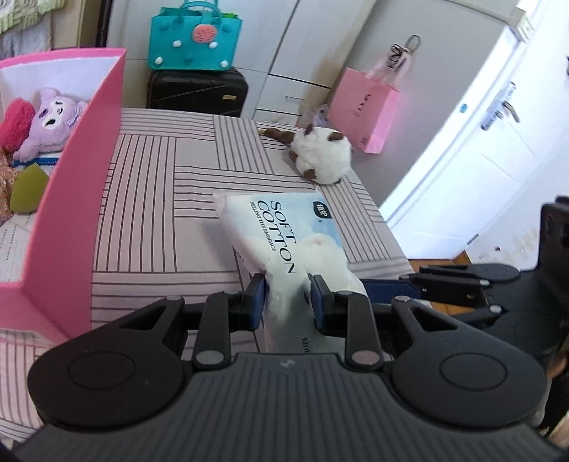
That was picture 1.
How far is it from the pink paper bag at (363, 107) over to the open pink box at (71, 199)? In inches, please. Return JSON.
{"estimate_in": 39.1}
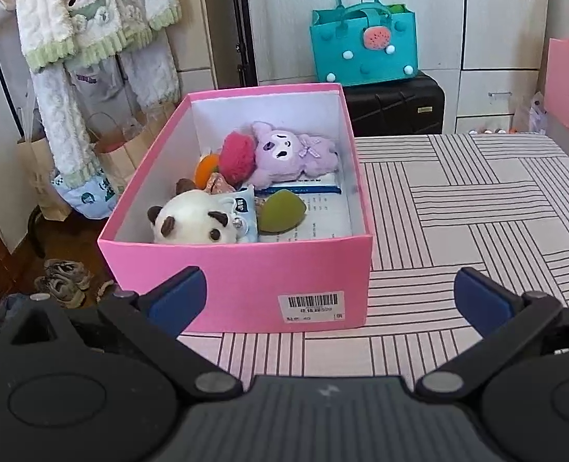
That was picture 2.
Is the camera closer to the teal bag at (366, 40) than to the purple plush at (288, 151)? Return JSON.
{"estimate": false}
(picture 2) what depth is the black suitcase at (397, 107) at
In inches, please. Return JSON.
{"estimate_in": 39.9}
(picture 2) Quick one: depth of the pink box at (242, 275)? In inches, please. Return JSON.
{"estimate_in": 10.8}
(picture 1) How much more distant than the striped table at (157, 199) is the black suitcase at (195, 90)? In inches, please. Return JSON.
{"estimate_in": 20.8}
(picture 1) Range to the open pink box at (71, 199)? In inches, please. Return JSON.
{"estimate_in": 4.7}
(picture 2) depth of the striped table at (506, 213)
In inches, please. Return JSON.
{"estimate_in": 15.8}
